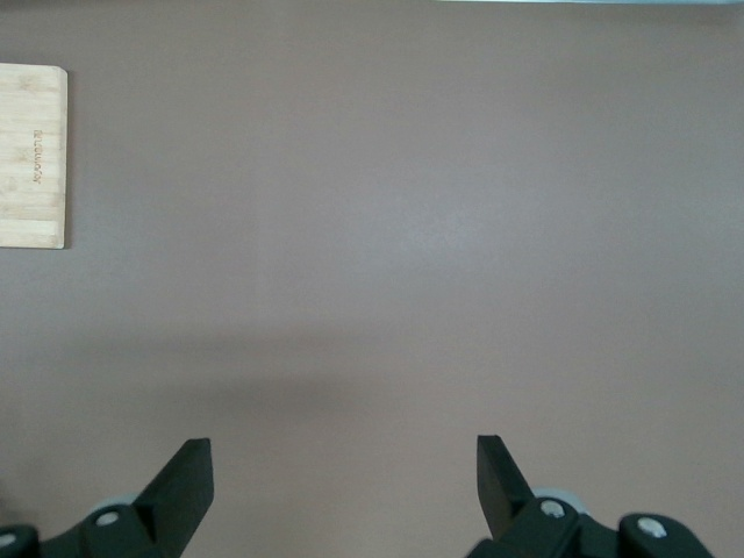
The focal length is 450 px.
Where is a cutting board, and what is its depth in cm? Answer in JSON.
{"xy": [31, 90], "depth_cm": 58.2}
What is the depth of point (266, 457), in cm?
60.7
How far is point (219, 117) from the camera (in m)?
0.60
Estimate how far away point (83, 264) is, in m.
0.60
